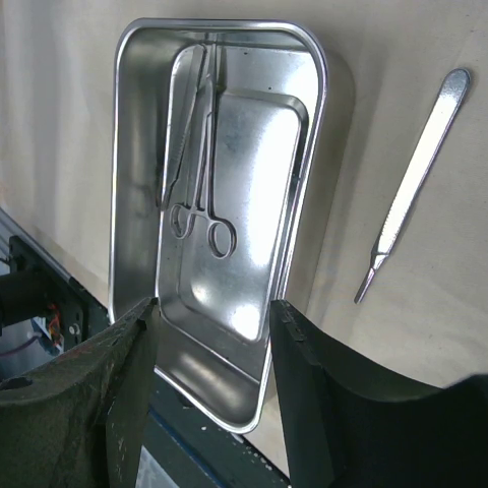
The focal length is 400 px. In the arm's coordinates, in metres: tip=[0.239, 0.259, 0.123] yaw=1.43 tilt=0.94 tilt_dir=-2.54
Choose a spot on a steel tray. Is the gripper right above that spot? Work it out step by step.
Steel tray: at (279, 99)
Spot straight below the gripper: (342, 252)
Offset right in the picture ≈ -0.045 m
Offset up in the picture ≈ 0.085 m
Picture right, in the arm's axes = (cos(yaw), sin(yaw)) = (cos(1.43), sin(1.43)) = (0.140, 0.990)
Picture up, in the arm's axes = (-sin(yaw), cos(yaw)) = (-0.990, 0.140)
Move = offset right × picture right + offset up × picture up = -0.045 × (0.140, 0.990) + 0.085 × (-0.990, 0.140) = (-0.090, -0.033) m
New position = tip + move = (0.239, 0.259) + (-0.090, -0.033) = (0.149, 0.226) m
Distance to move = √((-0.090)² + (-0.033)²) = 0.096 m
Lined up (within 0.02 m)? 0.096 ≥ 0.02, so no
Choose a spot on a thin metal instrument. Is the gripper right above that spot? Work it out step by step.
Thin metal instrument: at (456, 81)
Spot straight below the gripper: (342, 252)
Offset right in the picture ≈ 0.048 m
Offset up in the picture ≈ 0.086 m
Picture right, in the arm's axes = (cos(yaw), sin(yaw)) = (cos(1.43), sin(1.43)) = (0.140, 0.990)
Picture up, in the arm's axes = (-sin(yaw), cos(yaw)) = (-0.990, 0.140)
Move = offset right × picture right + offset up × picture up = 0.048 × (0.140, 0.990) + 0.086 × (-0.990, 0.140) = (-0.078, 0.060) m
New position = tip + move = (0.239, 0.259) + (-0.078, 0.060) = (0.161, 0.319) m
Distance to move = √((-0.078)² + 0.060²) = 0.098 m
Lined up (within 0.02 m)? 0.098 ≥ 0.02, so no
